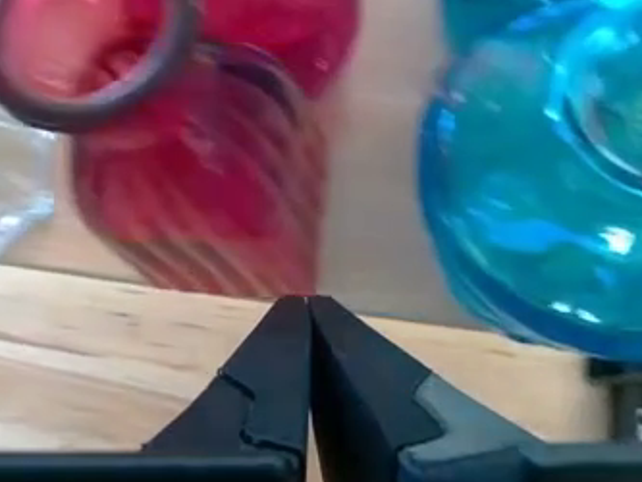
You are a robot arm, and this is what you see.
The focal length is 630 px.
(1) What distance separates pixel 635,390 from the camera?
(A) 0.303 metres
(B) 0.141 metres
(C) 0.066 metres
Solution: A
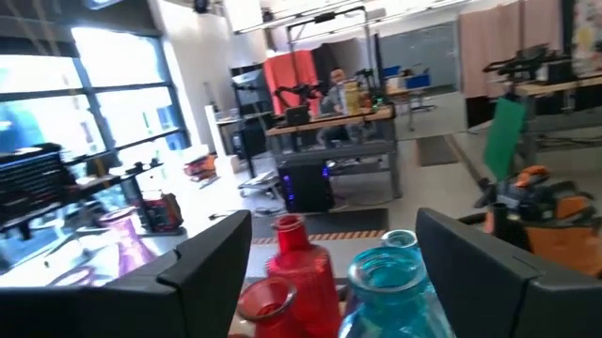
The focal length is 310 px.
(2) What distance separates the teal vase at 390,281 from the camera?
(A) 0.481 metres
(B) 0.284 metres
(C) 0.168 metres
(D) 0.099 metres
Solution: C
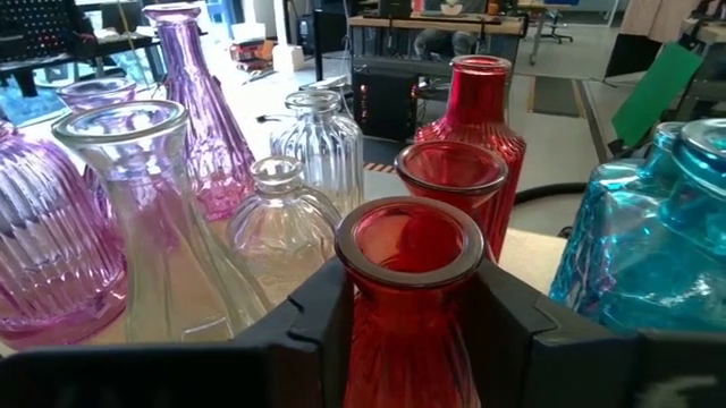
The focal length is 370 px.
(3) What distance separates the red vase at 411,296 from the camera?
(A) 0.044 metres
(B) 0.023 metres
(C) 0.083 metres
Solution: C
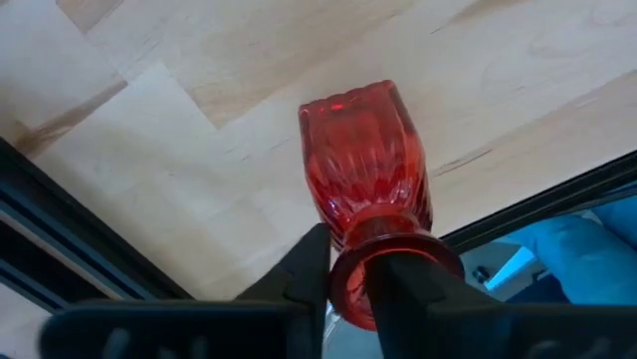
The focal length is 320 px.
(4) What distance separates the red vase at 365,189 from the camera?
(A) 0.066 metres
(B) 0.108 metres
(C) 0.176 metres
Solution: B
